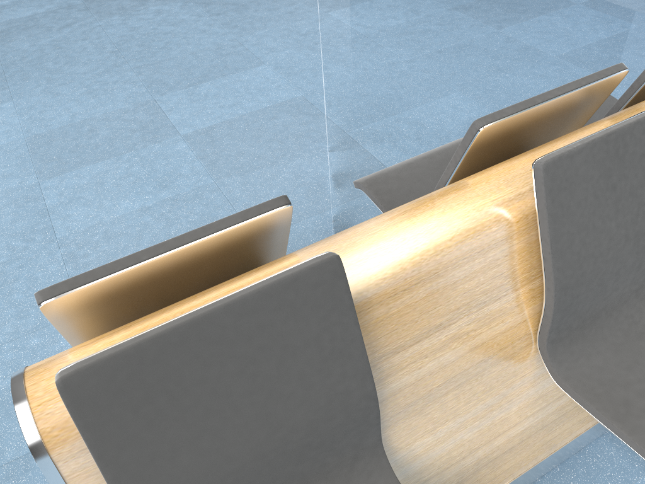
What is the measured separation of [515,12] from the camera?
390cm

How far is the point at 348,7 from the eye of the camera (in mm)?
4174

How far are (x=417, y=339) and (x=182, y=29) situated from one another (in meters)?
3.57

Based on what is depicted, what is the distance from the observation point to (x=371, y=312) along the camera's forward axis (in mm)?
1120

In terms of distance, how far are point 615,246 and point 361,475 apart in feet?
2.54

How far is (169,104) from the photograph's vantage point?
3.25m

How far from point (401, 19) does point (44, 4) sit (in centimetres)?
299

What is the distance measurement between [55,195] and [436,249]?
84.6 inches

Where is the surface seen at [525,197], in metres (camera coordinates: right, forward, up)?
(0.45, 1.25, 0.10)

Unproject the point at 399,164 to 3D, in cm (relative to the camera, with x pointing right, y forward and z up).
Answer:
(27, 201, 28)

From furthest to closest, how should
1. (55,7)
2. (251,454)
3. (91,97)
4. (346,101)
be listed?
(55,7) → (91,97) → (346,101) → (251,454)

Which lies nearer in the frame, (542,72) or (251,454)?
(251,454)

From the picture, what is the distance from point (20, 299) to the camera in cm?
218

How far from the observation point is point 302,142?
2.87 m

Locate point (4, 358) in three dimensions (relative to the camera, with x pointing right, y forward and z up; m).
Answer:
(-1.13, 1.98, -0.41)

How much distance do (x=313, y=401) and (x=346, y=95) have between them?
2455mm

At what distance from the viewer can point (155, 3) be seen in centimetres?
449

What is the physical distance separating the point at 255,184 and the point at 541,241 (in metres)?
1.64

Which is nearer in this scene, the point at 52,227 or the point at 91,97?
the point at 52,227

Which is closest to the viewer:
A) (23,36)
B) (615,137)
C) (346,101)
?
(615,137)

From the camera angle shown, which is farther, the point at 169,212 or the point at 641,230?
the point at 169,212

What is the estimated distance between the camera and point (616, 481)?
1534mm

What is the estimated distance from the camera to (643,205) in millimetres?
1298
